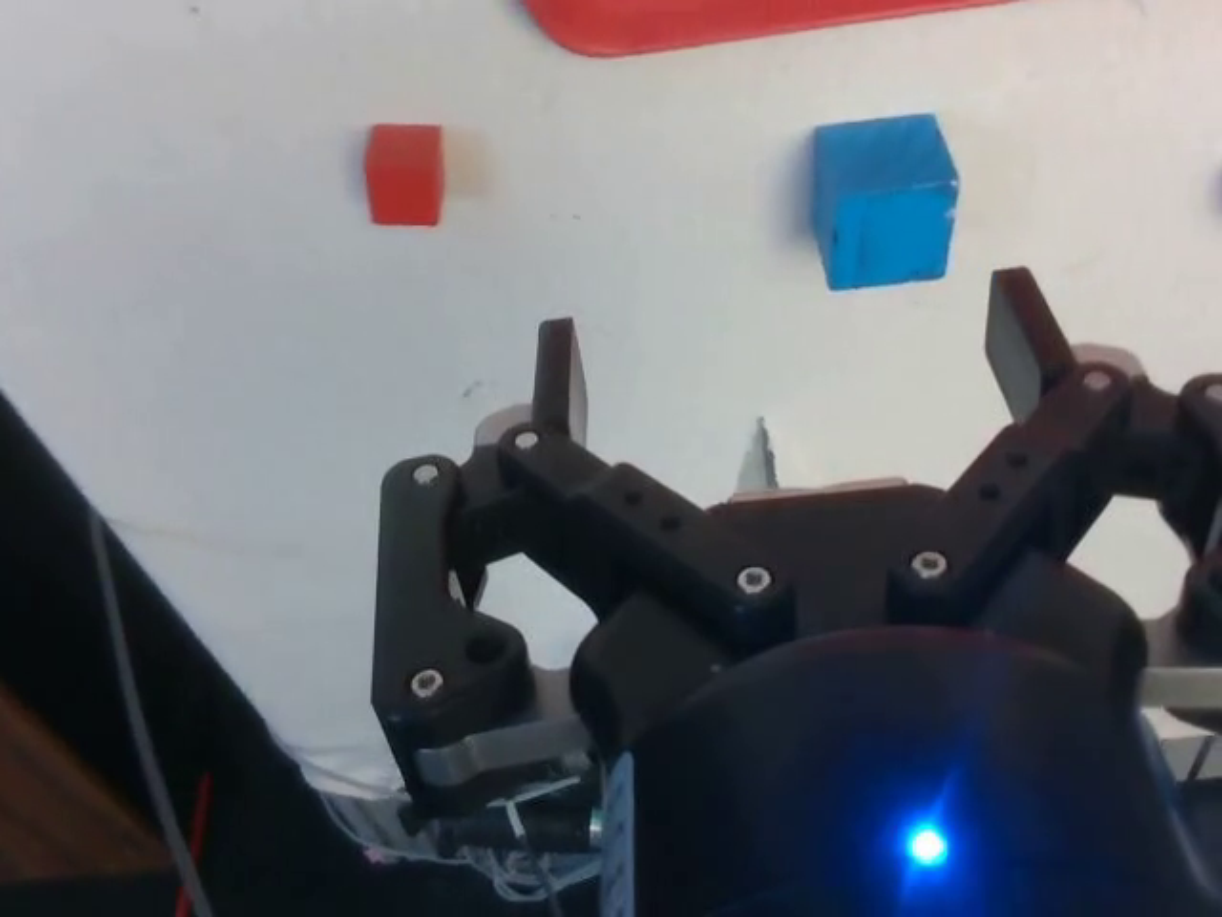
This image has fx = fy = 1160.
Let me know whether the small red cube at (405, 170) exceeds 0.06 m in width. No.
